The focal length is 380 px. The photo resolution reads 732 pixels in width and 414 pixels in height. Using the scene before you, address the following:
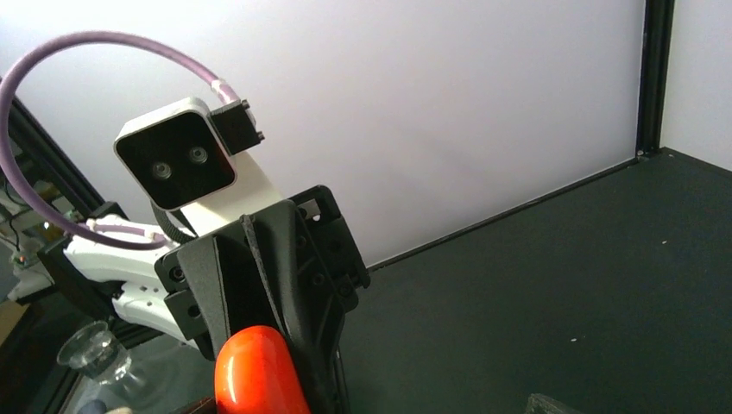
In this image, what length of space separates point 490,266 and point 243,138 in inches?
21.28

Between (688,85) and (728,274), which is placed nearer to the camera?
(728,274)

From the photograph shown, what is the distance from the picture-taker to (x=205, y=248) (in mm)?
163

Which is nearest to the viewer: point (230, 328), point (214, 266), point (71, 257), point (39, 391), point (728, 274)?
point (230, 328)

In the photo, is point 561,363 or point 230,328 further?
point 561,363

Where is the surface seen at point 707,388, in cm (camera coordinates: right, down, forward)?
(36.4, 19.0, 39.0)

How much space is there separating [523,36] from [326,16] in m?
0.327

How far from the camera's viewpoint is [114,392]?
2.218ft

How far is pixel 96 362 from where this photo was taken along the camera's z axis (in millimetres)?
681

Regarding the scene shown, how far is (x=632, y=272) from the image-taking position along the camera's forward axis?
52.9cm

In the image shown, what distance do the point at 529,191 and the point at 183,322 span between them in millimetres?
746

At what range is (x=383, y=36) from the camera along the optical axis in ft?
1.894

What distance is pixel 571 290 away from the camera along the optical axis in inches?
21.25

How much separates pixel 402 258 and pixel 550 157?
0.359m

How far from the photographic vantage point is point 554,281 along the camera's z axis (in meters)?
0.559

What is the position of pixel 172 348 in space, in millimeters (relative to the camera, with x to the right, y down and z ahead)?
(-370, 273, 724)

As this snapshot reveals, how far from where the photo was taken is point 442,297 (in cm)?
60.5

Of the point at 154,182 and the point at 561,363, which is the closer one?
the point at 154,182

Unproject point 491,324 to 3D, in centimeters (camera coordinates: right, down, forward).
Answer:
(18.7, 16.8, 53.7)

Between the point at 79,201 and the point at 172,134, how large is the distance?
0.587 m

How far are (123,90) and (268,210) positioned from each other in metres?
0.532

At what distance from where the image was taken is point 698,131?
2.187 feet

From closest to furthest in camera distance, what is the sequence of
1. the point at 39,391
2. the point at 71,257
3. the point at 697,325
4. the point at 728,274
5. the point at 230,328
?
the point at 230,328 → the point at 71,257 → the point at 697,325 → the point at 728,274 → the point at 39,391
